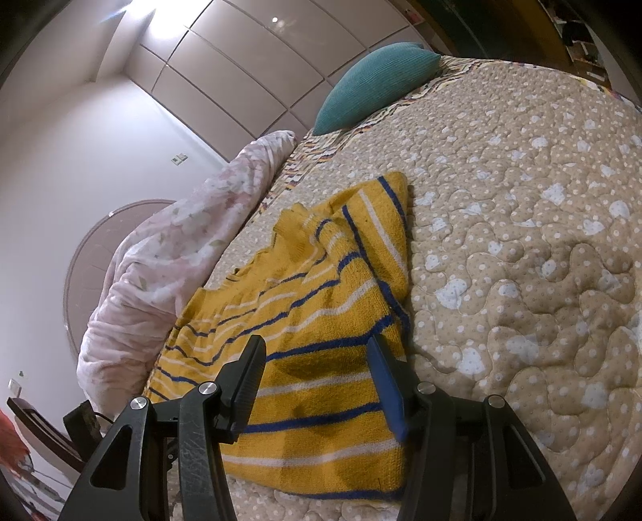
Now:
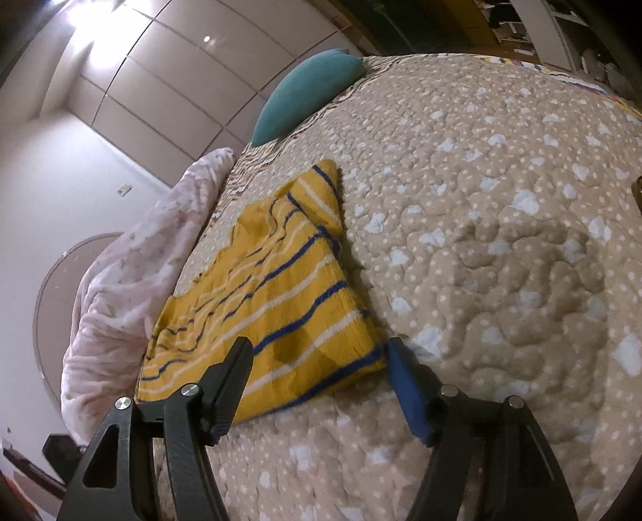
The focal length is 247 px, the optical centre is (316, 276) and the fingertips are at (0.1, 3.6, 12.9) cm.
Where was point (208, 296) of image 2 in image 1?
[234, 310]
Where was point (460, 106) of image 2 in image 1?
[568, 139]
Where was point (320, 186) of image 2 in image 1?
[386, 212]
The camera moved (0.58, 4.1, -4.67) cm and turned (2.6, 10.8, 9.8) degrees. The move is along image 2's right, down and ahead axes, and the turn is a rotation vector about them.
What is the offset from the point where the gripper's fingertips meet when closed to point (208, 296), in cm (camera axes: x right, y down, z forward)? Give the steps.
Same point in image 1: (234, 310)
Lens distortion: small
Corrected for the turn = (234, 310) rotated by (-2.6, -10.8, -9.8) degrees = (186, 344)
Parallax in y = 344 − 296 = 48 px
Pixels from centre = 344 − 276 = 68 px
Depth = (focal length × move down − pixels from centre × move ahead) / parallax = (247 × 4.1 − 68 × (-4.67)) / 48 = (1012.7 − (-317.56)) / 48 = 1330.26 / 48 = 27.7 cm
Right of the camera ≈ -13.0 cm
Down from the camera ≈ 2.5 cm
Offset = (right, down, depth) − fingertips = (-13.0, 2.5, 27.7) − (0.1, 3.6, 12.9) = (-13.1, -1.1, 14.8) cm
Is that point where the fingertips would close? no
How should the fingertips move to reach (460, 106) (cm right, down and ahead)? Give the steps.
Same point in image 1: (568, 139)
Lens distortion: too large to triangulate
Depth by eye ≈ 16.6 cm
Right of the camera ≈ 14.0 cm
Down from the camera ≈ -16.5 cm
Offset = (right, down, depth) − fingertips = (14.0, -16.5, 16.6) − (0.1, 3.6, 12.9) = (13.9, -20.1, 3.7) cm
Is that point where the fingertips would close? no
